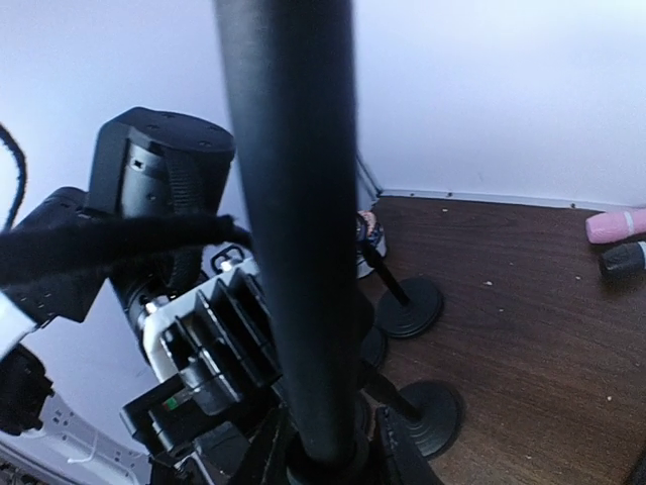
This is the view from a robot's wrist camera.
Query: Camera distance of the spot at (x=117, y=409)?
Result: That's 55.2 centimetres.
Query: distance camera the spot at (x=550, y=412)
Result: That's 29.9 centimetres.
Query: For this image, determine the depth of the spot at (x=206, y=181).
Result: The camera is 14.8 centimetres from the spot at (x=206, y=181).
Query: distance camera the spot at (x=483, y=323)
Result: It's roughly 43.8 centimetres from the lens.
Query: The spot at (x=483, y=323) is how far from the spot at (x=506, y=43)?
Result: Somewhere around 39.7 centimetres.
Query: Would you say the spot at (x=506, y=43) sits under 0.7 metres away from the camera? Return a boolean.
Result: True
